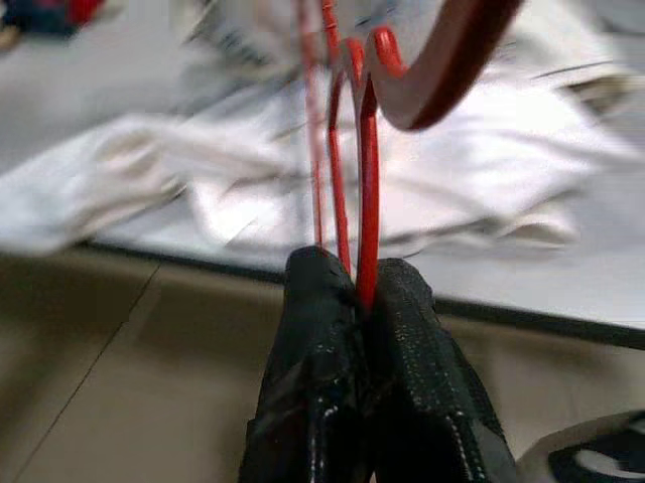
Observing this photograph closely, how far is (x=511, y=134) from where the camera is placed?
253mm

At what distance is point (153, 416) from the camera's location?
0.860 meters

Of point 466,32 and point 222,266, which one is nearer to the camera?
point 466,32

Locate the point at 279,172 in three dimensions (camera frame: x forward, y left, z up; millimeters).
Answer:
(241, 25, 40)

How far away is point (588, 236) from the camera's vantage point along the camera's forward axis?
25.6 cm

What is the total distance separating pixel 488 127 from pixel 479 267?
0.095m

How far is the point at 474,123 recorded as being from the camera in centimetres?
25.9

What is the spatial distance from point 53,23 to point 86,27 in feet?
0.243

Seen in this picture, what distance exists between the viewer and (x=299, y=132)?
0.839ft

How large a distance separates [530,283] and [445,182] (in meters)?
0.072

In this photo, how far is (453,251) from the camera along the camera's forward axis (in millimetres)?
234

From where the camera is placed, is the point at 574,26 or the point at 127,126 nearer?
the point at 127,126

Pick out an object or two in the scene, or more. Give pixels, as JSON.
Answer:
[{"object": "red hanger", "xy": [364, 181]}]

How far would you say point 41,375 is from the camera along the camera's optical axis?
91.2 cm

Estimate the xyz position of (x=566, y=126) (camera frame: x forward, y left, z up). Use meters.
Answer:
(0.259, -0.159, 0.074)

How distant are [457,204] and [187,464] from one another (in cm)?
82.0

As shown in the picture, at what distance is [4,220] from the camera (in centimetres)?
22.4
